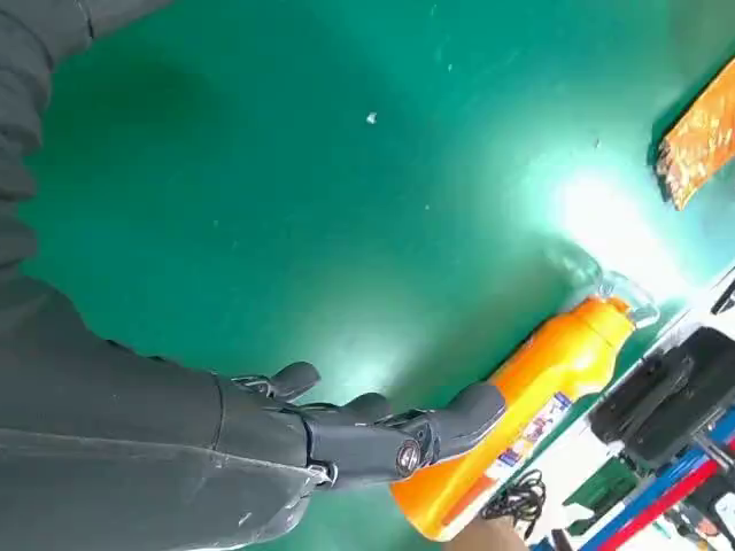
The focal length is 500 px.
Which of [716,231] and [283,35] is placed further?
[716,231]

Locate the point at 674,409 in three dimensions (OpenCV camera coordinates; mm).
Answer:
(493, 215, 779)

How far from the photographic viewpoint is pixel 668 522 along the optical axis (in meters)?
3.493

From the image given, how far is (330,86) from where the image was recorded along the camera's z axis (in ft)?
0.663

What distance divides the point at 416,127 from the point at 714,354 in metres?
0.814

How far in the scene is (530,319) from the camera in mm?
445

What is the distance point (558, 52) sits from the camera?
0.258 meters

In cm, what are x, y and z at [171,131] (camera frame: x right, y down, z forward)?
(-7.1, -5.2, 18.1)

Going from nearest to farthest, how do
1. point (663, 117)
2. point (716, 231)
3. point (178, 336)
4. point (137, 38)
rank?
1. point (137, 38)
2. point (178, 336)
3. point (663, 117)
4. point (716, 231)

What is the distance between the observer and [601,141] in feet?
1.083

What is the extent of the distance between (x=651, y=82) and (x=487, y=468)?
32.3cm

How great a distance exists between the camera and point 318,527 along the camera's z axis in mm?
479

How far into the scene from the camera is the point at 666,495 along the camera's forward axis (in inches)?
80.85

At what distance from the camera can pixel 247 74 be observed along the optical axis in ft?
0.598

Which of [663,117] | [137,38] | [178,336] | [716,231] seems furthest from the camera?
[716,231]

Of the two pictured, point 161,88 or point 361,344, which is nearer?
point 161,88

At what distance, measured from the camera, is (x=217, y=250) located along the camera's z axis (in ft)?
0.730

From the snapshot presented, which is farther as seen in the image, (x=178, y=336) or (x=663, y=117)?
(x=663, y=117)

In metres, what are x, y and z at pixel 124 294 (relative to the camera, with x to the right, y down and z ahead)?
(-0.103, 0.008, 0.211)

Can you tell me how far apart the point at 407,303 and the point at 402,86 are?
0.147 metres

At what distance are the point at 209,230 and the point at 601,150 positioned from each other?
267 millimetres

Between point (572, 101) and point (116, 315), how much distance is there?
26.8 centimetres

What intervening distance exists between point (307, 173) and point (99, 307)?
0.342 feet
